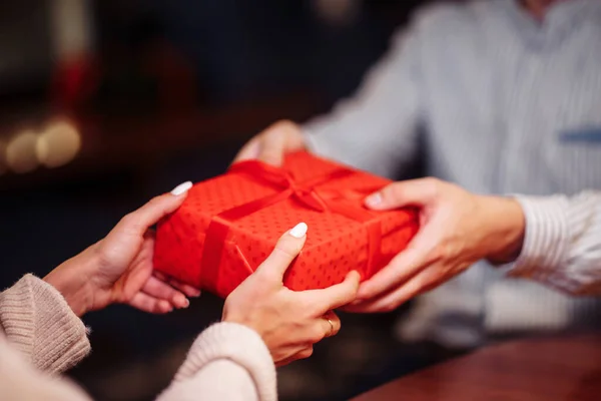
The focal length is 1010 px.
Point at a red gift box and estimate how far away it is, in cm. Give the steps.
Location: (270, 211)
Edge pixels: (156, 237), (415, 213)
Size in pixels = sqrt((415 - 156)**2 + (237 - 213)**2) = 260 px
Actual size ~ 22.6 cm
Distance = focal length * actual size / size in pixels = 1010 * 22.6 / 260 = 87.8 cm
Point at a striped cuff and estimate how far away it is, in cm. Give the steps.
Location: (543, 238)
Edge pixels: (535, 279), (549, 197)
Size in pixels = sqrt((549 - 535)**2 + (279 - 197)**2) = 83 px
Actual size ~ 8.0 cm
Distance = focal length * actual size / size in pixels = 1010 * 8.0 / 83 = 97.3 cm
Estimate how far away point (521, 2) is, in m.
1.30
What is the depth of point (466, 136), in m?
1.31
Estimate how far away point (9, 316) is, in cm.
83.1
